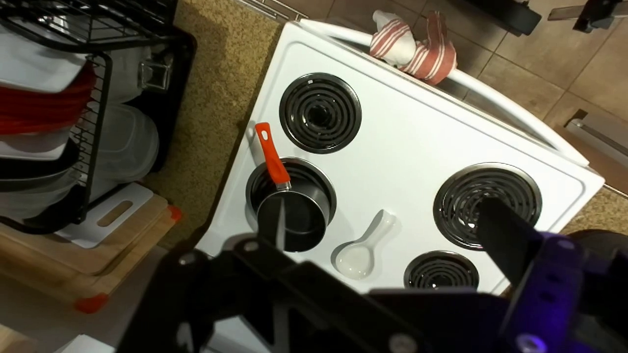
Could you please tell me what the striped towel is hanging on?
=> The striped towel is hanging on the oven door handle.
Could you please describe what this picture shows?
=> The picture shows a white stove with coil burners, a dark pot with a red handle and a white spoon rest on top, beside a speckled counter with a black dish rack, with dark gripper parts in the foreground.
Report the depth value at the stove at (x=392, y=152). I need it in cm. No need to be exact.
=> 82
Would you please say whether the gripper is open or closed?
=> The gripper appears to be open, with its dark parts spread apart at the bottom of the view.
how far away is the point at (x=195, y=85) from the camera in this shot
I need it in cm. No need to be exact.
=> 87
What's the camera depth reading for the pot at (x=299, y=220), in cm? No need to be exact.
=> 92
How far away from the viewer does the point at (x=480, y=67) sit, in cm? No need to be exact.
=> 154
